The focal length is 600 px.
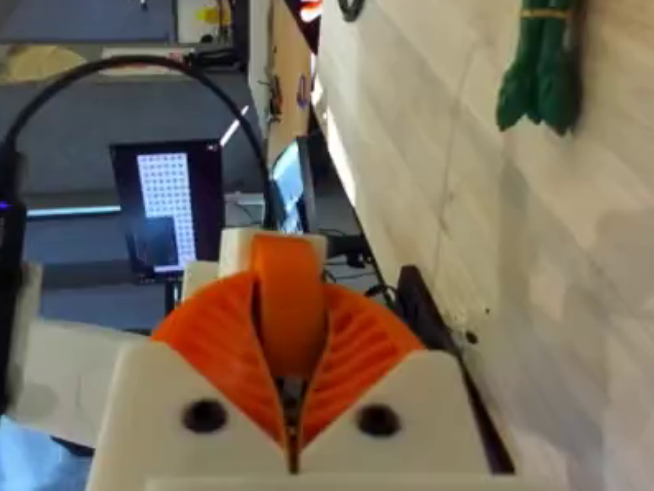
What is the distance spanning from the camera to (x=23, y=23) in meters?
4.99

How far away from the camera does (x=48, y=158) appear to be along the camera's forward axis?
9.992ft

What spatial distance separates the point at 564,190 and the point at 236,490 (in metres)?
0.25

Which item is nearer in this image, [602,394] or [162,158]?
[602,394]

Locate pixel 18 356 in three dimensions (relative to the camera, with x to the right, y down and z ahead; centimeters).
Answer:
(-16.7, 6.1, 31.4)

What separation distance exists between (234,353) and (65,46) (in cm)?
362.2

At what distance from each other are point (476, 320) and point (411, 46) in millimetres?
231

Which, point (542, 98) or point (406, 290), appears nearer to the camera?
point (542, 98)

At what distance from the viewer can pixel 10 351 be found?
0.32 meters

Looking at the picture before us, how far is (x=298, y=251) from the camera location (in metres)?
0.18

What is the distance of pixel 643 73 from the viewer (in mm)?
254

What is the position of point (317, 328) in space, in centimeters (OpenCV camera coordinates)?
(-0.3, 2.4, 17.5)

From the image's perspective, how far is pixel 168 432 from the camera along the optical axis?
13.3cm

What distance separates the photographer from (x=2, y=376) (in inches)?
12.28

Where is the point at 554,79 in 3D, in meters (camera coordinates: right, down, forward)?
(0.104, -0.077, 0.290)

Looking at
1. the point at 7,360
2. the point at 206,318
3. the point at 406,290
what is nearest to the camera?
the point at 206,318

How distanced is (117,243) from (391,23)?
9.624 ft

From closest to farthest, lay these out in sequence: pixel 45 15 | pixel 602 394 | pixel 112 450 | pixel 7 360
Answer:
pixel 112 450, pixel 602 394, pixel 7 360, pixel 45 15

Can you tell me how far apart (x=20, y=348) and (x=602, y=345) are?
29.3 centimetres

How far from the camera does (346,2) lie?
0.67m

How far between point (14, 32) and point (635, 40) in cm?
558.7

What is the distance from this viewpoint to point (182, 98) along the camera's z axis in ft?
10.01

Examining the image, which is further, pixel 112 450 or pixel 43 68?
pixel 43 68
